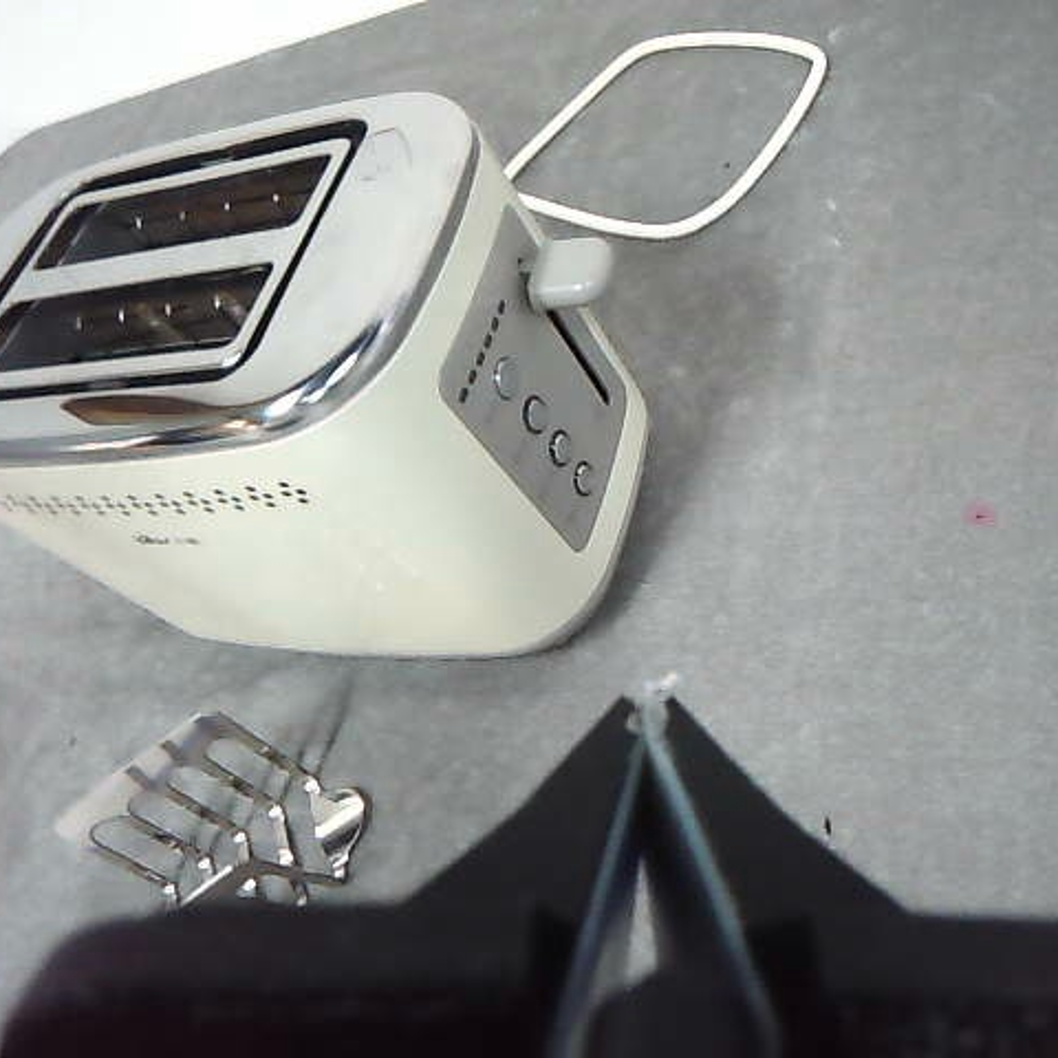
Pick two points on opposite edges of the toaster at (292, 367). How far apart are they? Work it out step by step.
True size ~ 21.9 cm
Endpoints: (292, 115), (292, 646)
Size in the image = 646 - 115 = 531 px
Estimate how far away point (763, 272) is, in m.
0.498
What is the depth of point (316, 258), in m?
0.315
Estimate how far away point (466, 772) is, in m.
0.414
